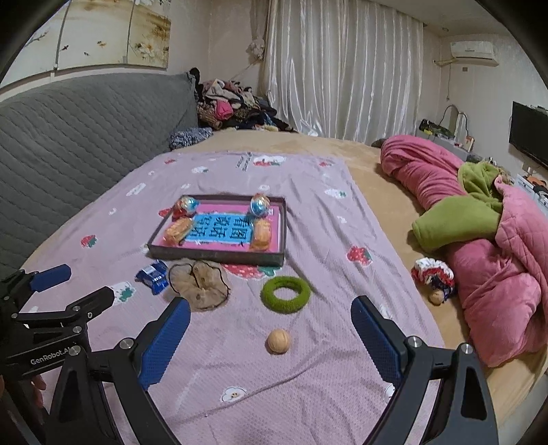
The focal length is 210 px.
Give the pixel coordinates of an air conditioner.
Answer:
(474, 53)

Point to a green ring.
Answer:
(285, 293)

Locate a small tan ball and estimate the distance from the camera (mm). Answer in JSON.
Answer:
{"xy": [278, 340], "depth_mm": 261}

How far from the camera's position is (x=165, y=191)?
0.64 meters

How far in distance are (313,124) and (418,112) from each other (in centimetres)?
167.1

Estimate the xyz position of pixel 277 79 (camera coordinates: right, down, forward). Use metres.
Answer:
(0.066, -1.932, 1.998)

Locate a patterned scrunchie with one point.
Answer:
(432, 275)

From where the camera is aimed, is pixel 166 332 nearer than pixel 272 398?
Yes

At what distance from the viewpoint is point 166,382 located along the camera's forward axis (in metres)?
0.21

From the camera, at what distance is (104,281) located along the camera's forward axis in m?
0.33

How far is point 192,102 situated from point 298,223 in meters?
1.64

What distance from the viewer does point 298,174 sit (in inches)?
29.54

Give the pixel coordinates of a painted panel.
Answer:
(113, 30)

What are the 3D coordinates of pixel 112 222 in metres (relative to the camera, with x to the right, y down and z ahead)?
(-0.469, -0.050, 0.489)

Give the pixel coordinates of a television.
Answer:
(528,138)

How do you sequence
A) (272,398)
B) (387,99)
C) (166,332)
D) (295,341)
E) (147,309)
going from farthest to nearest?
(387,99) → (147,309) → (295,341) → (272,398) → (166,332)

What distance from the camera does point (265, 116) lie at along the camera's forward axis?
1.86 metres

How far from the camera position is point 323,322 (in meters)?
0.30

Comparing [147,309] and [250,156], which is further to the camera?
[250,156]

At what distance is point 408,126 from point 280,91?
187.8 centimetres

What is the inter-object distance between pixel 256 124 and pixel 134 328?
1956mm

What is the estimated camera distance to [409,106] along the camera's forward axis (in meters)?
2.05

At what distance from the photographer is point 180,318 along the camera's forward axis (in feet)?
0.33
